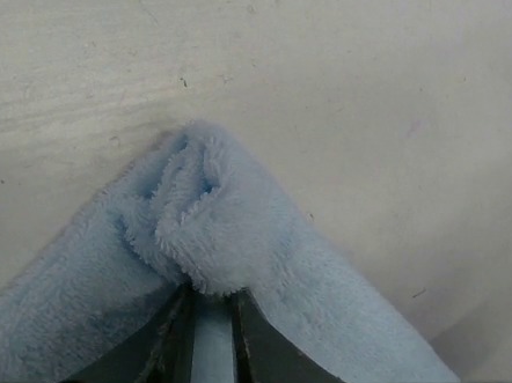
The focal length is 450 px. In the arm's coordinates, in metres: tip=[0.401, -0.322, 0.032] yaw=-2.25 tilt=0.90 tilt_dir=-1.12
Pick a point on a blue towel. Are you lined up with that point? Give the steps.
Blue towel: at (197, 213)
Spot straight below the gripper: (214, 291)
Offset right in the image ~ -0.007 m
Offset up in the image ~ 0.026 m
Image right, in the arm's axes = (cos(yaw), sin(yaw)) = (cos(-2.25), sin(-2.25)) = (-0.628, -0.778)
Image up, in the arm's axes = (-sin(yaw), cos(yaw)) = (0.778, -0.628)
Move = offset right * image right + offset up * image up = -0.007 * (-0.628, -0.778) + 0.026 * (0.778, -0.628) = (0.025, -0.011) m
Target = tip + move = (0.401, -0.322) + (0.025, -0.011) = (0.426, -0.333) m
Length of the move = sqrt(0.025**2 + (-0.011)**2) = 0.027 m
Lined up (within 0.02 m)? 0.027 >= 0.02, so no
